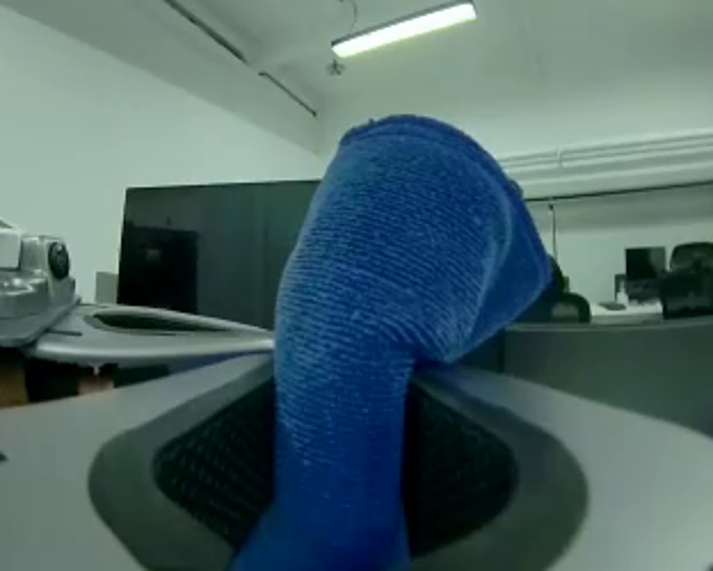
Question: Please tell me the depth of point (167, 35) as seen from the camera. Reply in plain English.
Answer: Measured from the camera, point (167, 35) is 2125 mm away.

Question: How far is point (554, 222) located from the blue cloth seen at (387, 336)? Reply in plain English.
Answer: The blue cloth seen at (387, 336) lies at a distance from point (554, 222) of about 3640 mm.

Question: how far away is point (474, 250) from point (167, 35)
Reply in plain English.
Answer: Straight-line distance, point (167, 35) to point (474, 250): 3285 mm.

Question: How much distance lies between point (647, 268) and point (483, 220), point to point? Reply in plain English.
Answer: Measured point to point, point (647, 268) and point (483, 220) are 3198 mm apart.

Question: what is distance between point (135, 99) and point (497, 254)
Reply in plain English.
Answer: The direct distance between point (135, 99) and point (497, 254) works out to 2843 mm.

Question: Depth order question: does the blue cloth seen at (387, 336) come after point (135, 99) going away from the camera? (Y/N)
Answer: N

